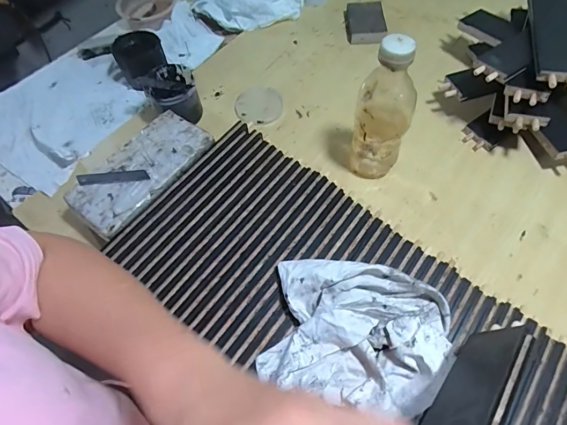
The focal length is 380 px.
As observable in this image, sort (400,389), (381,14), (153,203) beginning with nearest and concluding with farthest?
(400,389) < (153,203) < (381,14)

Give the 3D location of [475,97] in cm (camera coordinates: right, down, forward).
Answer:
(31.0, -18.5, 60.1)

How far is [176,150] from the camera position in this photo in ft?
1.771

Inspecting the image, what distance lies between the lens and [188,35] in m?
0.764

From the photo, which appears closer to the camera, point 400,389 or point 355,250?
point 400,389

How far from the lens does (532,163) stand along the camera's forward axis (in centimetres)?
58.3

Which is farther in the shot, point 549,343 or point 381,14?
point 381,14

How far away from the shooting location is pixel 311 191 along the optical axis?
511 mm

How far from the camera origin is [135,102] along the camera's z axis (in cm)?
69.9

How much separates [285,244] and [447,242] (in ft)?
0.757

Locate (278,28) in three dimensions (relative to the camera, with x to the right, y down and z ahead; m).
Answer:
(-0.011, -0.380, 0.775)

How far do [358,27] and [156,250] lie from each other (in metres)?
0.578

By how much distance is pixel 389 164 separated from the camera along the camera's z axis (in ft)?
1.834

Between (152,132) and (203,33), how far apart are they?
0.322 m

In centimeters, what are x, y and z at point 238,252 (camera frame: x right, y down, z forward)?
(-5.6, 5.0, 47.2)

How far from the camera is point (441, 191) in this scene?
57.4cm

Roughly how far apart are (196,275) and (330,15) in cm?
62.3

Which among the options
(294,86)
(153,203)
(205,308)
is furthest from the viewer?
(294,86)

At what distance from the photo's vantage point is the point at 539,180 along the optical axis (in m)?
0.568

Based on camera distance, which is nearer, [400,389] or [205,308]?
[400,389]

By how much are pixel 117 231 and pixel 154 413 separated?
0.322m

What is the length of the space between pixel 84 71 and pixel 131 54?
115mm

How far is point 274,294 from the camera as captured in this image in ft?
1.445
